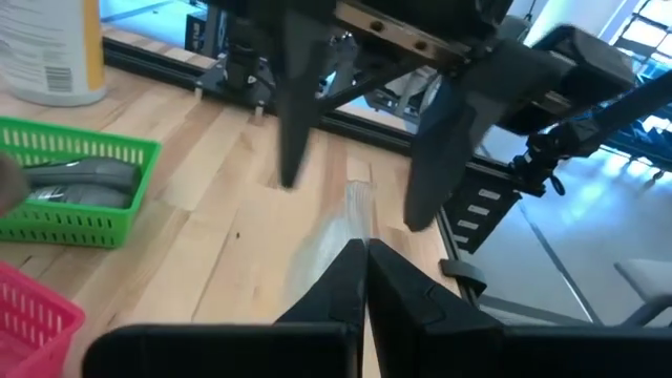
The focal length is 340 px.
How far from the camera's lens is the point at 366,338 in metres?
0.31

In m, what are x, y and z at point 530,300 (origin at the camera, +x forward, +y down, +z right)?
(1.807, 0.582, 1.032)

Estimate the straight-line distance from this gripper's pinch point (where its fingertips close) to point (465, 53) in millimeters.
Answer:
96

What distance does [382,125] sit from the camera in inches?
27.47

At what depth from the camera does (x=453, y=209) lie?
71.7 centimetres

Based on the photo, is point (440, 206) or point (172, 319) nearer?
point (440, 206)

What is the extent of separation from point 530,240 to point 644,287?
181.0 centimetres

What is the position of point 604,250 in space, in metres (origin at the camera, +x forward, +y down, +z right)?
(2.519, 0.436, 1.994)

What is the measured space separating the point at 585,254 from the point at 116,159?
2888mm

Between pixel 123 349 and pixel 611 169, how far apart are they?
5.54 meters

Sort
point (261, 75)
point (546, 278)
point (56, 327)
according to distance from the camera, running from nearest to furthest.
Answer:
point (56, 327)
point (261, 75)
point (546, 278)

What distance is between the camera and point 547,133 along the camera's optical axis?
66.0cm

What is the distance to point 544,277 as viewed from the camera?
6.608 ft

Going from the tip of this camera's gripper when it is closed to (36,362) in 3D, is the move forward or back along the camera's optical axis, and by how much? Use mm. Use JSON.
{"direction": "forward", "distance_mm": 68}

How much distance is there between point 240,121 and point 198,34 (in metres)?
2.09

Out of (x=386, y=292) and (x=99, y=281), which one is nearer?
(x=386, y=292)

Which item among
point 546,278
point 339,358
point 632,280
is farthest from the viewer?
point 546,278

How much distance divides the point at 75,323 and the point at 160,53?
623mm

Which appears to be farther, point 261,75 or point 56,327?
point 261,75

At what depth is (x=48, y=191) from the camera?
283 mm

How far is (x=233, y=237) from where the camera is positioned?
360 mm

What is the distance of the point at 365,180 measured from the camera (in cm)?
54.1

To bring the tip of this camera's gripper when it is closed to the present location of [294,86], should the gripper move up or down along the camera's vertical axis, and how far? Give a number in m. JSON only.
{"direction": "up", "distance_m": 0.055}

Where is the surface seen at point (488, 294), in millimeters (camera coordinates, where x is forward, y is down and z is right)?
(1739, 526, 774)

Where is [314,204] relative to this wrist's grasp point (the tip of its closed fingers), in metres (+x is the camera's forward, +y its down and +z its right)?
(0.342, -0.003, -0.041)

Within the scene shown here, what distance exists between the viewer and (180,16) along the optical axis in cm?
358.6

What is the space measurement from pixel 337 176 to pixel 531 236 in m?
2.31
